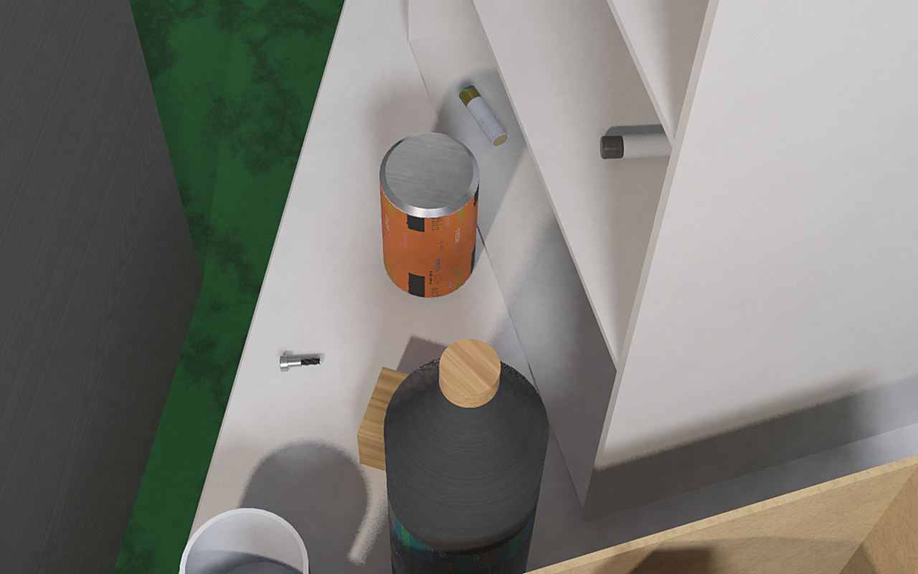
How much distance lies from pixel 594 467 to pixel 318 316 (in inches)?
9.82

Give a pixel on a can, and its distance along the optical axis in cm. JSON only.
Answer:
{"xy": [429, 214], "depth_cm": 105.1}

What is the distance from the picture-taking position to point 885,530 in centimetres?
94.4

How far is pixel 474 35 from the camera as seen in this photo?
1257 mm

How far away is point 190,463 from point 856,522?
1.263 meters

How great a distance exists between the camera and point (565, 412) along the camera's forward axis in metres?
1.111

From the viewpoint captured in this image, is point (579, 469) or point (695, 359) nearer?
point (695, 359)

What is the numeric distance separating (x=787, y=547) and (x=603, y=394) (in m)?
0.214

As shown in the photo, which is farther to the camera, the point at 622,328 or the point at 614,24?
the point at 614,24

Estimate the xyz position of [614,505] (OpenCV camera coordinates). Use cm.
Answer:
(10.3, 14.4, 106.9)

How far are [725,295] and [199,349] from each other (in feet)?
4.599

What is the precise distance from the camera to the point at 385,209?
42.39 inches

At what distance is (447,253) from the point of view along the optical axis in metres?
1.100

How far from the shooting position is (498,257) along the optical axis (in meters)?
1.166

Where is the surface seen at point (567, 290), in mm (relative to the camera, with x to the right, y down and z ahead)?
(77, 2, 1155)

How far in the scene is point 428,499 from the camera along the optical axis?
2.762 ft

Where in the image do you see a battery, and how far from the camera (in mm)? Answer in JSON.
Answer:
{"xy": [483, 115], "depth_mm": 1206}

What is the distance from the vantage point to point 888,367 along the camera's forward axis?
998 mm

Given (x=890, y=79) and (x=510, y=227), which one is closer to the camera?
(x=890, y=79)
